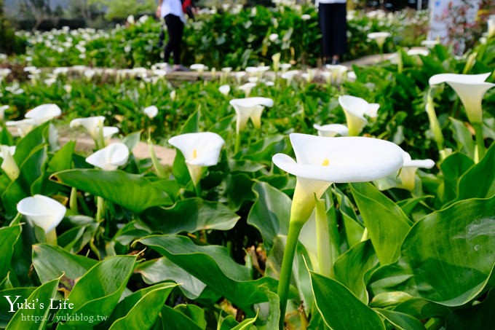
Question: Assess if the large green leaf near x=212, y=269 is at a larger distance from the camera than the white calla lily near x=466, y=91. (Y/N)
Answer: N.

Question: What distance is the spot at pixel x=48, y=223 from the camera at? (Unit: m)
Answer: Around 1.131 metres.

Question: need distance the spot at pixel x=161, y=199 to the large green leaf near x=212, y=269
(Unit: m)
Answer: Around 0.288 metres.

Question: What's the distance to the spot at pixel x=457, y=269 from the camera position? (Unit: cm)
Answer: Around 89.2 centimetres.

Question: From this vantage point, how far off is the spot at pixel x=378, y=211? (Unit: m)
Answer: Around 0.984 metres.

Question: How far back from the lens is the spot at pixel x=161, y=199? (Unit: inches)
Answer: Around 47.9 inches.

